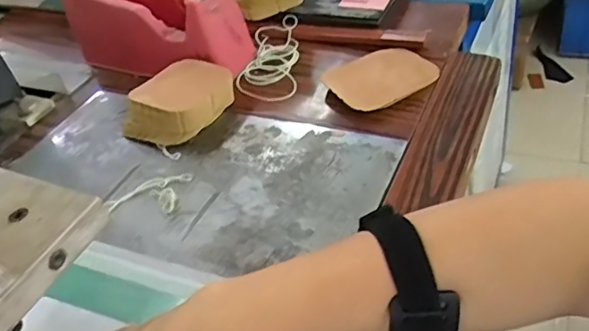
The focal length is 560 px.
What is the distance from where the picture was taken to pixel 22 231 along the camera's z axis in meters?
0.32

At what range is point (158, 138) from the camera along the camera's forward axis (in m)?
0.52

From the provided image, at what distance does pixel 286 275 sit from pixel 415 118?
266 millimetres

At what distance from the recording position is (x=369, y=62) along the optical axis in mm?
558

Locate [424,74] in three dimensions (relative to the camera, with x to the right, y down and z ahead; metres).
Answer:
(0.129, -0.090, 0.539)

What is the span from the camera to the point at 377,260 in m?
0.28

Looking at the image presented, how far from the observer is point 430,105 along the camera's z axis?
512 mm

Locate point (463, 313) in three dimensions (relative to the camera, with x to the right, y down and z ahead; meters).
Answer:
(0.086, 0.075, 0.278)

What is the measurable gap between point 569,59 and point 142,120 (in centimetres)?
177.7

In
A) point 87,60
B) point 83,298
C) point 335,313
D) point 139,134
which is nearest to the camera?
point 335,313

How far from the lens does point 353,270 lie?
0.28 metres

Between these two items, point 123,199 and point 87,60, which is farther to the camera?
point 87,60

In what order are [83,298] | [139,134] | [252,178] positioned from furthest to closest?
[139,134], [252,178], [83,298]

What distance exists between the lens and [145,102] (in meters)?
0.52

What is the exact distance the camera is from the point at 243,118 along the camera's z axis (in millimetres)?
538

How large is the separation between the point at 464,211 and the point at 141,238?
27.1 cm

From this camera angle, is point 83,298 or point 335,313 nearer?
point 335,313

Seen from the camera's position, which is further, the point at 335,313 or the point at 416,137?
the point at 416,137

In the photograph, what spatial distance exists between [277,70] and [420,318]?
36.8 cm

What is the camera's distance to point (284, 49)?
61.3 centimetres

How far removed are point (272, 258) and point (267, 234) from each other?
0.88 inches

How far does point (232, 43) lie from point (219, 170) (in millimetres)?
161

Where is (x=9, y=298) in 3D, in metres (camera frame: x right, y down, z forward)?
(-0.140, 0.065, 0.293)
